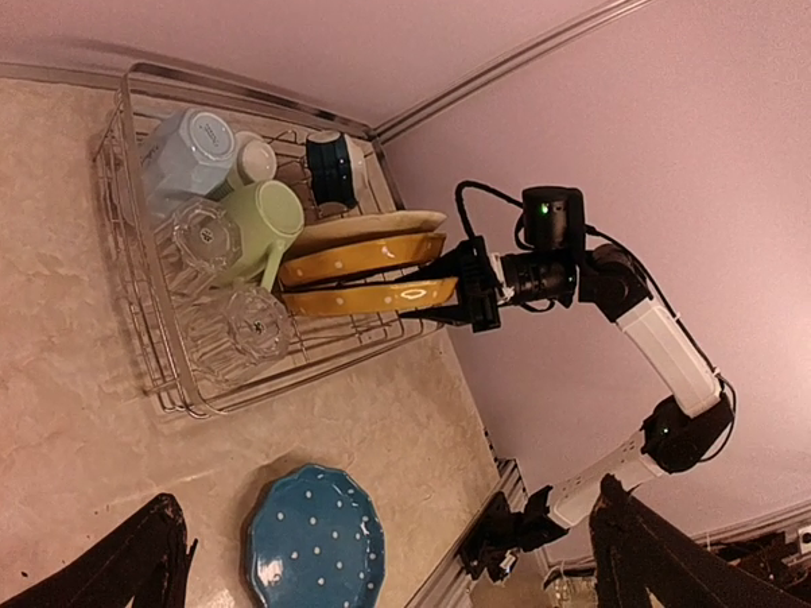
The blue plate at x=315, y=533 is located 428 millimetres from the end effector's fingertips.
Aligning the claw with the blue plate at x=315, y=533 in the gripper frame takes 70 millimetres left and 351 millimetres down.
